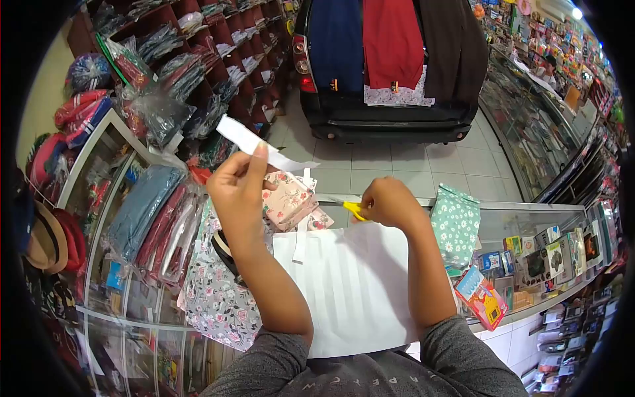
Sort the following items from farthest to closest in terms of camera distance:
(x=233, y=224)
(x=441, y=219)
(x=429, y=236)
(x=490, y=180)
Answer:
(x=490, y=180) → (x=441, y=219) → (x=429, y=236) → (x=233, y=224)

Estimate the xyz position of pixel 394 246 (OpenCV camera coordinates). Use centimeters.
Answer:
(16.9, 12.4, 46.2)

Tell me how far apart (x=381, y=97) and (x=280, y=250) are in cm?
117.6

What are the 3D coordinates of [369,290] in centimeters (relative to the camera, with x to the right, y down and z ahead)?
(10.3, 21.9, 42.3)

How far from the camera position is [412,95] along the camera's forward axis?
1159 mm

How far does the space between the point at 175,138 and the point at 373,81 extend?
116.5cm

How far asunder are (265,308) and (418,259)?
267mm

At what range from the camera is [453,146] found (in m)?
1.831

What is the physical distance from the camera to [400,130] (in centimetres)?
141.2

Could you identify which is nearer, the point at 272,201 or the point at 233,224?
the point at 233,224

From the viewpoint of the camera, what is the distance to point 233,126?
9.46 inches

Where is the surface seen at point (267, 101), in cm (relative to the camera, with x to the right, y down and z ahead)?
(-60.9, -98.8, 192.9)

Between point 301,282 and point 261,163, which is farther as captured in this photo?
point 301,282

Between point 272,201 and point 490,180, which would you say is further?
point 490,180

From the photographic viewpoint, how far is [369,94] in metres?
1.197

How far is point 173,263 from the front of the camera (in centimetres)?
46.1

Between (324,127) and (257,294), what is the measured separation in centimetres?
138.2

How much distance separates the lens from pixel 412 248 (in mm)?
295

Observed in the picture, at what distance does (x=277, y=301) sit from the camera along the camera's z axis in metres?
0.288

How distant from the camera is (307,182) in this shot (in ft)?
1.958

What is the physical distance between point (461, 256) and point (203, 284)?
65.8 centimetres

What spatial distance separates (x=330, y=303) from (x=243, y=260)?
0.265 meters

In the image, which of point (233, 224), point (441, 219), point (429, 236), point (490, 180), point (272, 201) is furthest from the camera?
point (490, 180)
